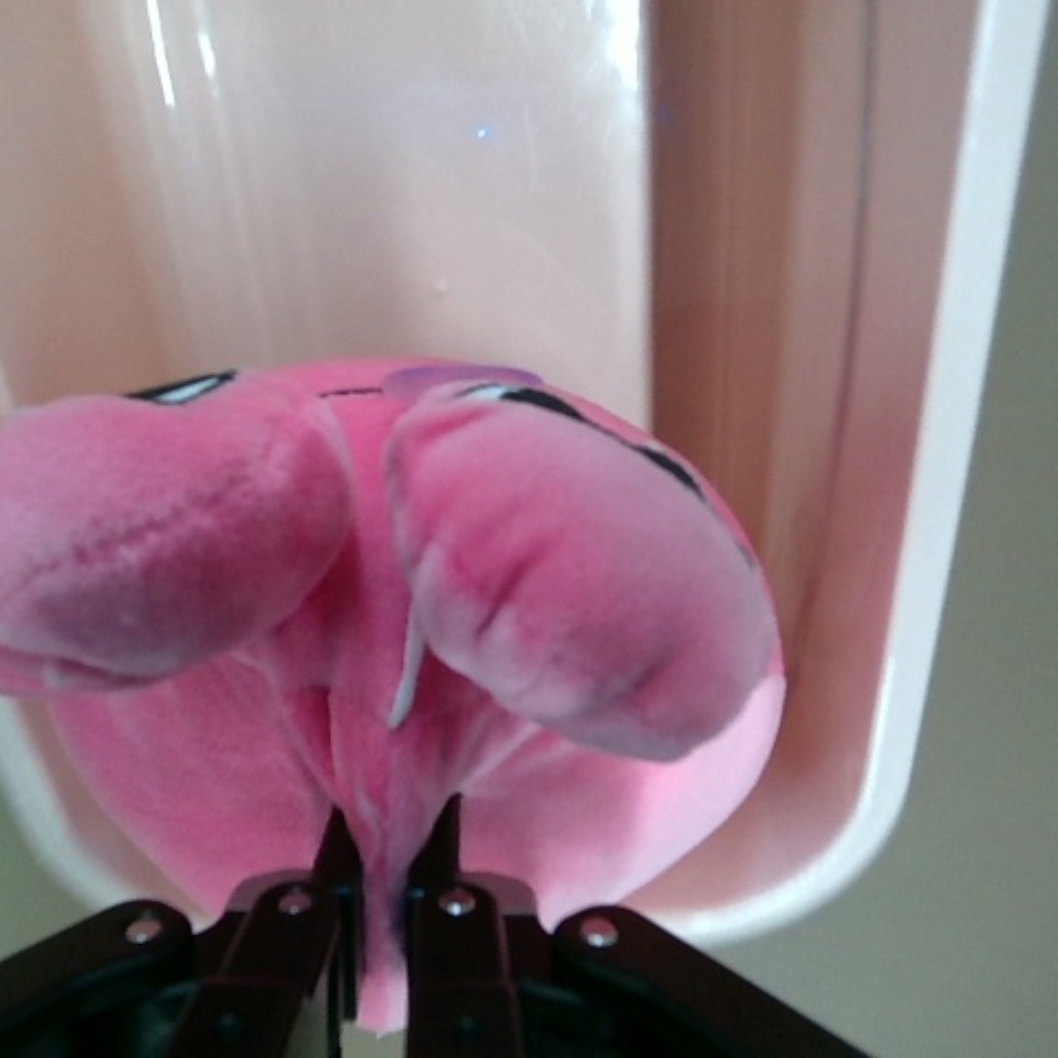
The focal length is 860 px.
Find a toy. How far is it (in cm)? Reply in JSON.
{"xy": [378, 589], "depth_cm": 13.3}
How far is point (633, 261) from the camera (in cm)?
29.4
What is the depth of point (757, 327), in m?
0.300
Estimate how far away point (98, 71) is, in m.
0.265
